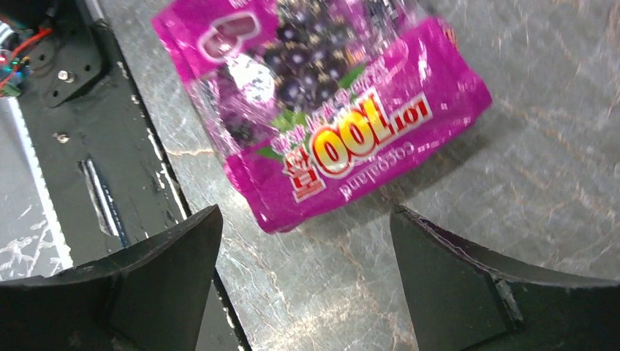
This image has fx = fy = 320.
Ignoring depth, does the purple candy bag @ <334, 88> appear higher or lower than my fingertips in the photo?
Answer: Higher
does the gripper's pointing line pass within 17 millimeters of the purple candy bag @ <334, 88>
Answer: Nope
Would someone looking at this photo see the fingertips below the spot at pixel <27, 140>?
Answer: Yep
